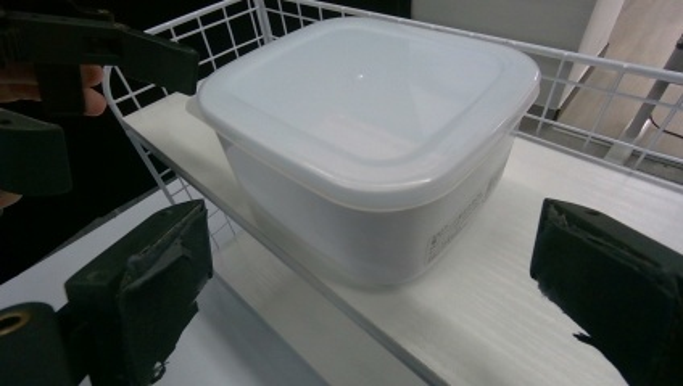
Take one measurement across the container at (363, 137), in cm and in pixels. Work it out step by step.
Actual span ≈ 12.2 cm
Opposite edges: (275, 220), (442, 34)
Span in the image = √((442 − 275)² + (220 − 34)²) = 250 px
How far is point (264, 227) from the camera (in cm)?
18.0
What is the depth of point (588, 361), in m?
0.121
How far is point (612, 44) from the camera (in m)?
1.954
